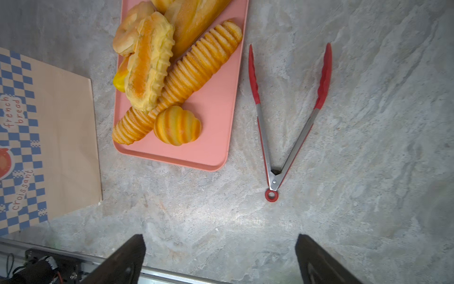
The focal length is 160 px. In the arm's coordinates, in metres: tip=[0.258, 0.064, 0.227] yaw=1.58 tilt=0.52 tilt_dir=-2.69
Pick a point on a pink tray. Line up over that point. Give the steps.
Pink tray: pixel (211, 118)
Where the gripper would land: (247, 179)
Gap right in the image ≈ -0.071 m
Gap up in the image ≈ 0.111 m
Image right, in the arm's axes = (cos(yaw), sin(yaw)) = (cos(1.58), sin(1.58)) = (-0.009, 1.000)
Image up, in the arm's axes = (-sin(yaw), cos(yaw)) = (-1.000, -0.009)
Move = gap right × image right + gap up × image up = -0.071 × (-0.009, 1.000) + 0.111 × (-1.000, -0.009) = (-0.110, -0.072) m
Goal = tip + move = (0.258, 0.064) + (-0.110, -0.072) = (0.148, -0.008) m
Length of the move = √((-0.110)² + (-0.072)²) = 0.131 m
Lined up before moving (within 0.02 m)? 0.131 ≥ 0.02, so no
